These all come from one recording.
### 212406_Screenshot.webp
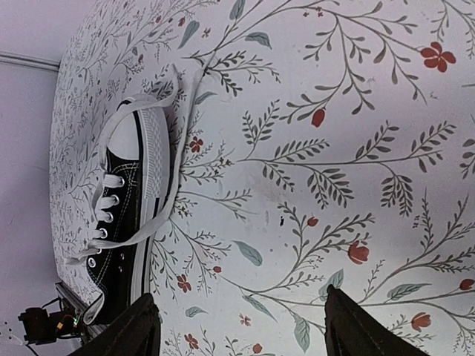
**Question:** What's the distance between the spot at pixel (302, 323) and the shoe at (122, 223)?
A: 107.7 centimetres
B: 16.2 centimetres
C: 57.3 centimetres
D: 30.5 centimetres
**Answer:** B

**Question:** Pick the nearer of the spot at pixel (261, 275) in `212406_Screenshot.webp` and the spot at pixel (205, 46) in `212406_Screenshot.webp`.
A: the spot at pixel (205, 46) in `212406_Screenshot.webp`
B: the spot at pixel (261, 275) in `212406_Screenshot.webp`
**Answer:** B

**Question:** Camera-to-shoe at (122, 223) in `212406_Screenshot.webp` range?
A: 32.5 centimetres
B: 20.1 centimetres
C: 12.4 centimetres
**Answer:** B

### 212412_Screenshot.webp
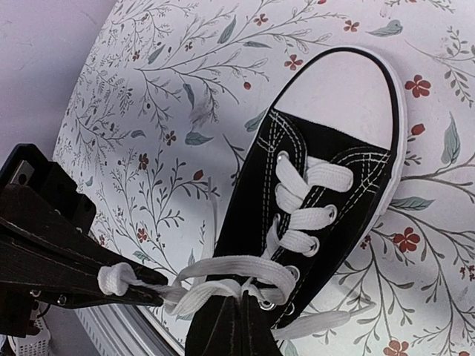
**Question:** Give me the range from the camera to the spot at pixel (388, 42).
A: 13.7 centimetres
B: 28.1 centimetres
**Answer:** A

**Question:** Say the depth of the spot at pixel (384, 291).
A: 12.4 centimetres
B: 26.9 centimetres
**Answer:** A

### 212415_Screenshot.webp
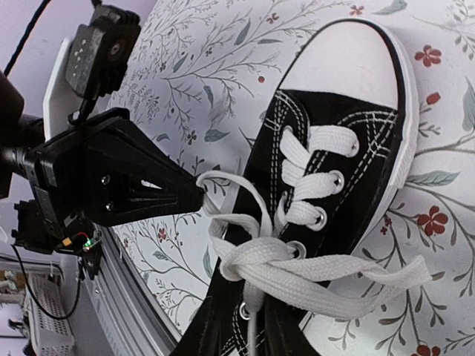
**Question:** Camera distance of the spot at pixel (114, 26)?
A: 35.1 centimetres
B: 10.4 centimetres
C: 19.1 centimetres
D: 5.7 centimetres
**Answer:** B

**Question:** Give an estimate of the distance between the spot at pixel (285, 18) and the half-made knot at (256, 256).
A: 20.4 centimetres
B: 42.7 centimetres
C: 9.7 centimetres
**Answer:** A

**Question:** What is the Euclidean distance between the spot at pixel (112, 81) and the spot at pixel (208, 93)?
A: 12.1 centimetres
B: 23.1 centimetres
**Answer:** A

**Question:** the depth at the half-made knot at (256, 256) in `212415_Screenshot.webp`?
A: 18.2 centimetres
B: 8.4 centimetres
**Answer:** B

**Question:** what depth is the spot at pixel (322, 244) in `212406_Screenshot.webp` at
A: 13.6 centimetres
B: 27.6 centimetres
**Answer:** A

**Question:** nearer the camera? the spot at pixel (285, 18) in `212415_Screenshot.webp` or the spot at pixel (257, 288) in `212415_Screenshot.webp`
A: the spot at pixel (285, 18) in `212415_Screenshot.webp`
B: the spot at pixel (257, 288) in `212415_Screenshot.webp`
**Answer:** B

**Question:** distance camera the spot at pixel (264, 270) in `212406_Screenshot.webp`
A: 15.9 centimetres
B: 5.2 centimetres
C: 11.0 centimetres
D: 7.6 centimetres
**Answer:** A

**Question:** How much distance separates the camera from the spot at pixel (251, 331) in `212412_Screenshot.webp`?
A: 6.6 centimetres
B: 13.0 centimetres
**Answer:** A

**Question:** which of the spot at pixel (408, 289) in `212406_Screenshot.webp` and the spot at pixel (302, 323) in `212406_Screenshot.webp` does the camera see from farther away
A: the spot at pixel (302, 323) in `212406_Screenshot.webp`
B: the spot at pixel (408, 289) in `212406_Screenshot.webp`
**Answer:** A

